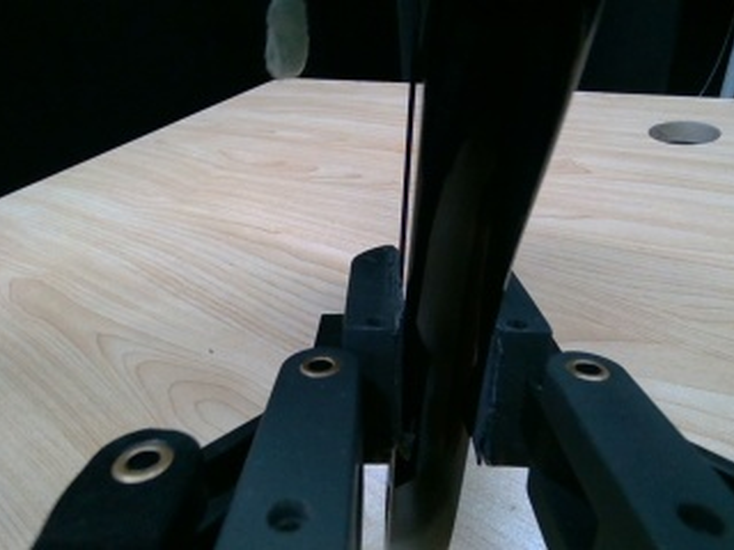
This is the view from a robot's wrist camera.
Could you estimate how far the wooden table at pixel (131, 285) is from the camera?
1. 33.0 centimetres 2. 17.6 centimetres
1.
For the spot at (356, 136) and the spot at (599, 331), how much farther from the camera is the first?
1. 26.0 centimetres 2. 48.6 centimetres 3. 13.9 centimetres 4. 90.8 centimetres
1.
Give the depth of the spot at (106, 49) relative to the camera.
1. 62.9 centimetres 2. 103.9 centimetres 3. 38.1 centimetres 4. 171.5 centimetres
2.
